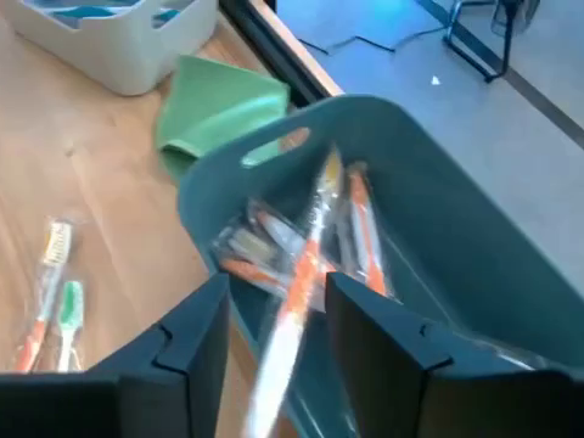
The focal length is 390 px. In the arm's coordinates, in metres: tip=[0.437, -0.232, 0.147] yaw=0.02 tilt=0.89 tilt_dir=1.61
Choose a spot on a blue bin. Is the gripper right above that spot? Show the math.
Blue bin: pixel (482, 243)
Going straight down, the gripper lands at: (272, 352)
Error right in the image ≈ 0.115 m
Error up in the image ≈ 0.055 m
Image right, in the arm's axes = (cos(yaw), sin(yaw)) = (cos(0.02), sin(0.02)) = (1.000, 0.020)
Image up, in the arm's axes = (-sin(yaw), cos(yaw)) = (-0.020, 1.000)
Move = error right × image right + error up × image up = 0.115 × (1.000, 0.020) + 0.055 × (-0.020, 1.000) = (0.114, 0.057) m
Target = tip + move = (0.437, -0.232) + (0.114, 0.057) = (0.551, -0.175) m
Length of the move = √(0.114² + 0.057²) = 0.127 m
Lined up (within 0.02 m)? 0.127 ≥ 0.02, so no
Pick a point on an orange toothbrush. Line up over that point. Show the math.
Orange toothbrush: pixel (293, 303)
Going straight down, the gripper lands at: (272, 352)
Error right in the image ≈ 0.011 m
Error up in the image ≈ 0.025 m
Image right, in the arm's axes = (cos(yaw), sin(yaw)) = (cos(0.02), sin(0.02)) = (1.000, 0.020)
Image up, in the arm's axes = (-sin(yaw), cos(yaw)) = (-0.020, 1.000)
Move = error right × image right + error up × image up = 0.011 × (1.000, 0.020) + 0.025 × (-0.020, 1.000) = (0.010, 0.025) m
Target = tip + move = (0.437, -0.232) + (0.010, 0.025) = (0.447, -0.207) m
Length of the move = √(0.010² + 0.025²) = 0.027 m
Lined up to begin with (within 0.02 m)? 0.027 ≥ 0.02, so no
